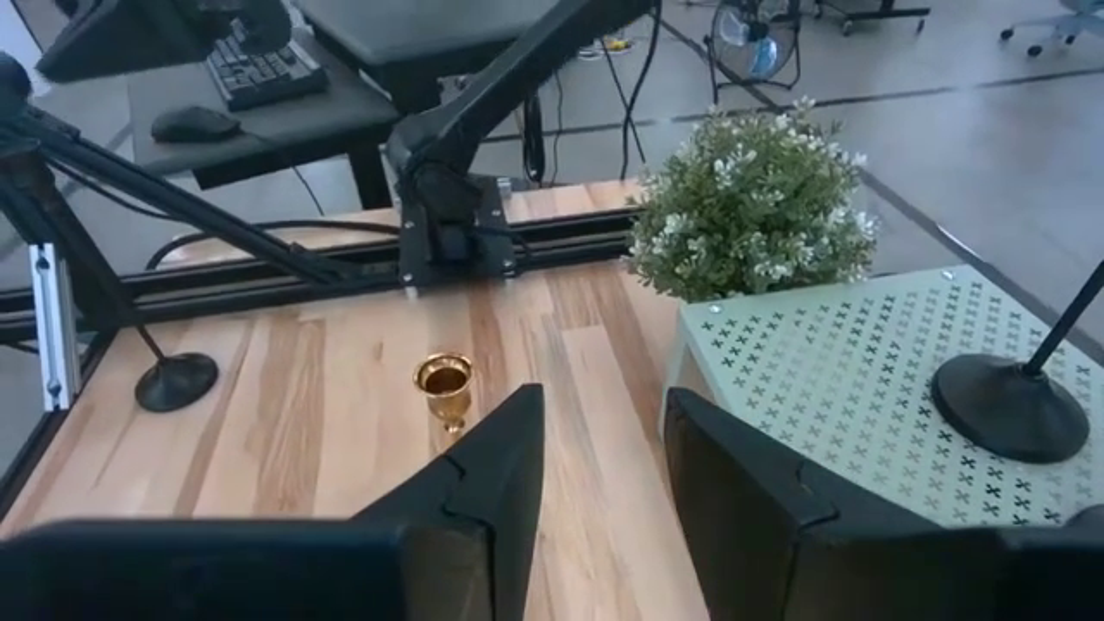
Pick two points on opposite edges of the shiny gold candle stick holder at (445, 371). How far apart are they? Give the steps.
Real size ~ 3.9 cm
Opposite edges: (444, 354), (444, 425)
Apparent size = 425 - 354 = 71 px
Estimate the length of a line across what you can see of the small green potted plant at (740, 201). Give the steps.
Real size ~ 15.2 cm
Opposite edges: (641, 215), (858, 186)
Apparent size = sqrt((858 - 641)**2 + (215 - 186)**2) = 219 px
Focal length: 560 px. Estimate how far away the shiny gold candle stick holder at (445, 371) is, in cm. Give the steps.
Depth = focal length * real size / apparent size = 560 * 3.9 / 71 = 30.8 cm
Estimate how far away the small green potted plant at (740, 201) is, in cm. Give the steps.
Depth = focal length * real size / apparent size = 560 * 15.2 / 219 = 38.9 cm
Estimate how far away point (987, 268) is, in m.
1.93
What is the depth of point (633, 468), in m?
0.43
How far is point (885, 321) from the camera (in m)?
0.35
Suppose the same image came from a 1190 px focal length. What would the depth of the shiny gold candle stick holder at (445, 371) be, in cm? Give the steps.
Depth = focal length * real size / apparent size = 1190 * 3.9 / 71 = 65.4 cm
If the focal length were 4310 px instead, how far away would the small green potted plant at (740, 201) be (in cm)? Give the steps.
Depth = focal length * real size / apparent size = 4310 * 15.2 / 219 = 299.1 cm
